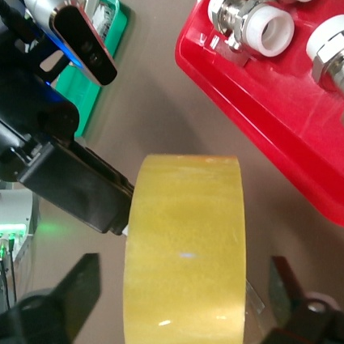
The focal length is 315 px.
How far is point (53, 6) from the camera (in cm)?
18.6
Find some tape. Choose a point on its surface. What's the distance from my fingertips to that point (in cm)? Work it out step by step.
Where the fingertips would meet: at (187, 265), depth ≈ 16.4 cm
Tape: at (185, 232), depth ≈ 13.5 cm
Forward = object depth − fingertip depth = 13.5 − 16.4 = -2.9 cm
Right of the fingertips ≈ 0.1 cm
Down from the fingertips ≈ -2.5 cm
Straight-line distance = √(forward² + right² + down²) = √((-2.9)² + 0.1² + (-2.5)²) = 3.8 cm
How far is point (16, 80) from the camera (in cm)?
20.6
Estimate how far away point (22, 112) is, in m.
0.196
